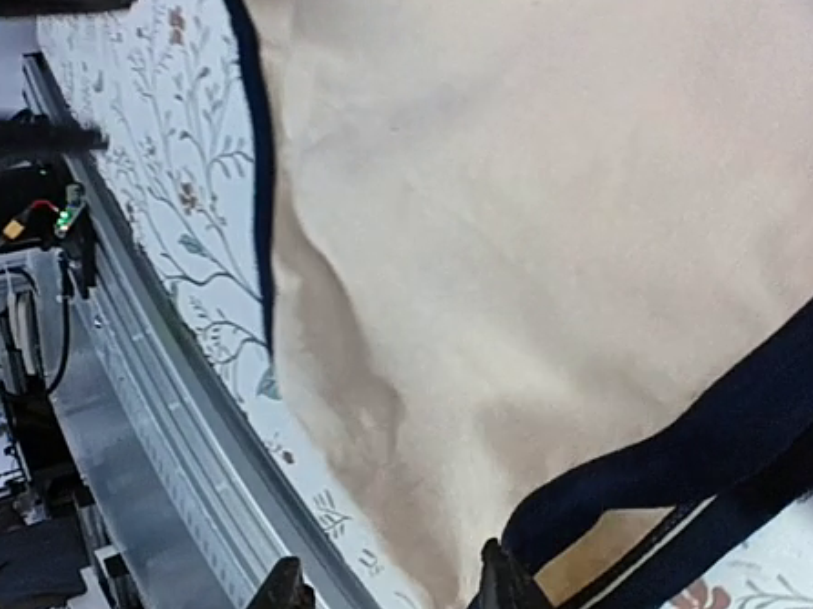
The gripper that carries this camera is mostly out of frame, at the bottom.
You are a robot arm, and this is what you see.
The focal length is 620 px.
what sideways move puts the gripper in line with the beige cloth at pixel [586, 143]? In centimetres, please.
Right by 3.6 cm
Homework: in the wrist camera image, how far above or below the gripper axis is the beige cloth? In centimetres, please.
Up by 6.0 cm
How far past the fingertips, in the pointing direction, is the beige cloth? In centimetres, please.
4.8 cm
